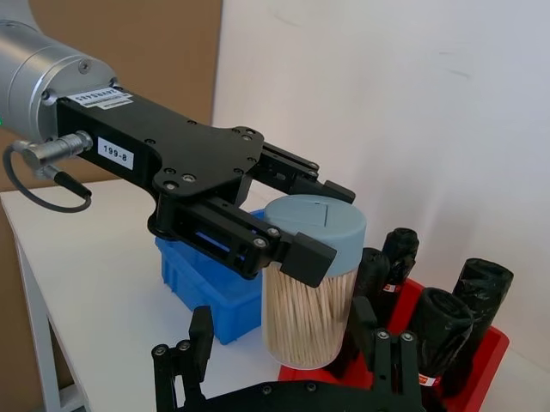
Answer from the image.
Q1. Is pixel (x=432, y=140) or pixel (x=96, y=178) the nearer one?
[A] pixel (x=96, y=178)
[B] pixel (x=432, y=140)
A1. [B]

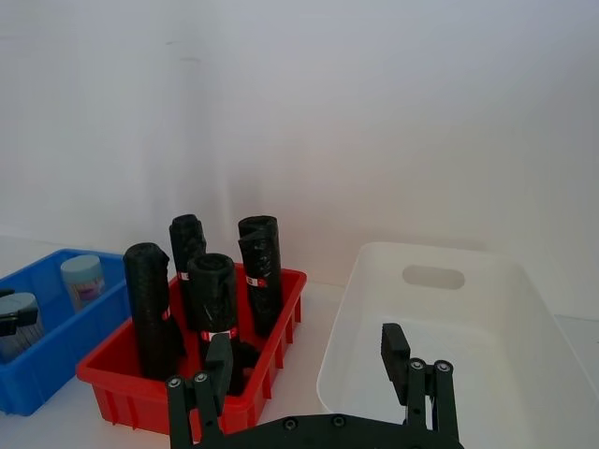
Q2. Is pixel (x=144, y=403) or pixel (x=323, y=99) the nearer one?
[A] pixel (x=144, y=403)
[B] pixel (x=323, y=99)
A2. [A]

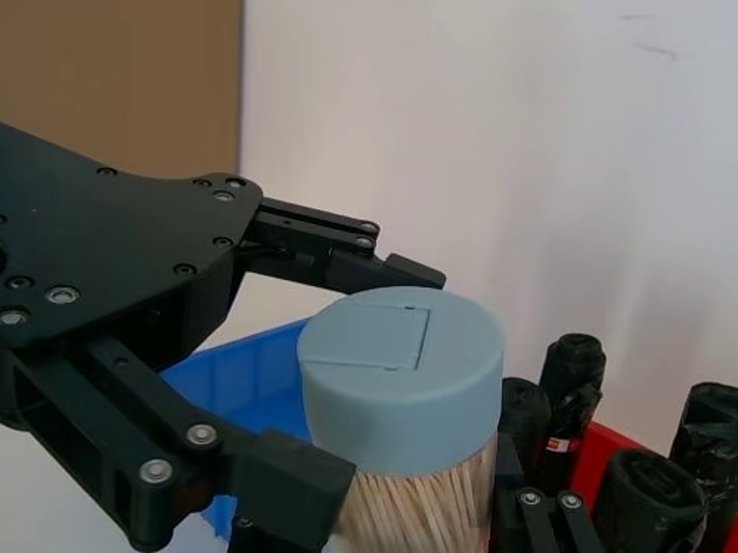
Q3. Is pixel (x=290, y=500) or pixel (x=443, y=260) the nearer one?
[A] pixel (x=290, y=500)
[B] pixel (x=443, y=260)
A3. [A]

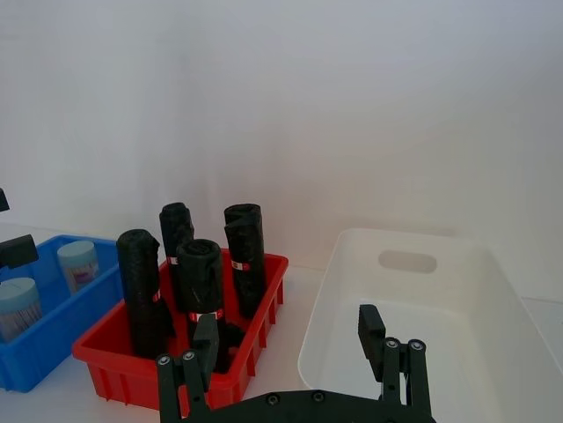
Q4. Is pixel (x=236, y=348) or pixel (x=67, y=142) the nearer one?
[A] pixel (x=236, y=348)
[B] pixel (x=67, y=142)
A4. [A]

